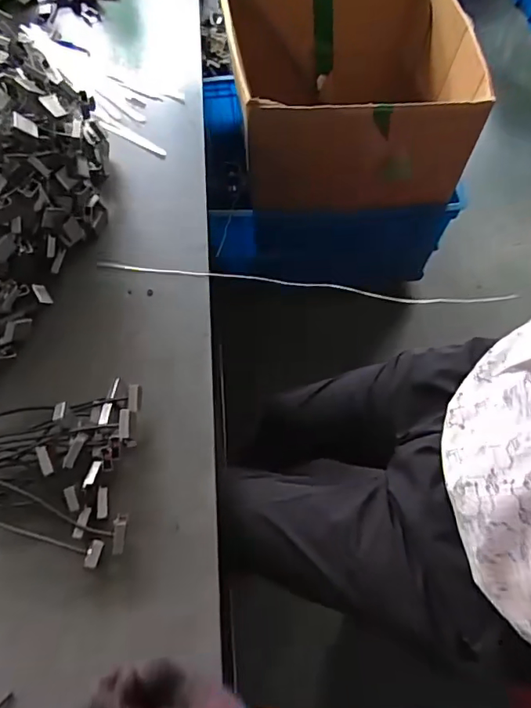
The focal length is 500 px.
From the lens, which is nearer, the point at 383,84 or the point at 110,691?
the point at 110,691

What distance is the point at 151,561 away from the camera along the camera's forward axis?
606 millimetres

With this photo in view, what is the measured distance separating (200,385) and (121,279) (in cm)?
20.2

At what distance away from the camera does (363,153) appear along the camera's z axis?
3.196 feet

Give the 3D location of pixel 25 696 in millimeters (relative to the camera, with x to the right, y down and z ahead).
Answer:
(-242, 337, 587)

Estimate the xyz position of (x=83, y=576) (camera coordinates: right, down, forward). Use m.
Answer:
(-0.193, 0.229, 0.595)

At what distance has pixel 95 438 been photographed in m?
0.642

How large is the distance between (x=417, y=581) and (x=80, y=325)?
1.744 feet

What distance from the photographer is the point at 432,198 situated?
1133mm

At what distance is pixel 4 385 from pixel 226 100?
1070 millimetres

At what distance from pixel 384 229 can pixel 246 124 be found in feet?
1.625

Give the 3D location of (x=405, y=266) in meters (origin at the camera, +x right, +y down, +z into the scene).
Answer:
(0.387, -0.250, 1.347)

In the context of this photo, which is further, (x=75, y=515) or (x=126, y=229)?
(x=126, y=229)

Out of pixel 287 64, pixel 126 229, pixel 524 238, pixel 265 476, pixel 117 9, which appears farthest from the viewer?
pixel 524 238

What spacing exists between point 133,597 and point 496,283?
1.457 meters

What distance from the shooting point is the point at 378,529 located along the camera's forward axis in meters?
0.612

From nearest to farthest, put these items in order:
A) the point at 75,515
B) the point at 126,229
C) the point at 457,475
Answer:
the point at 457,475
the point at 75,515
the point at 126,229

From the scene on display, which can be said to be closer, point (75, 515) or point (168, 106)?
point (75, 515)

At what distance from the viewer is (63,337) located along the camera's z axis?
2.368ft

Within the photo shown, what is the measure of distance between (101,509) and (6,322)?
0.282 metres

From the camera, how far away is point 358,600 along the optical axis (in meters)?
0.607

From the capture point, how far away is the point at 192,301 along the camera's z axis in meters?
0.752

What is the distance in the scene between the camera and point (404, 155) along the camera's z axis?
981mm
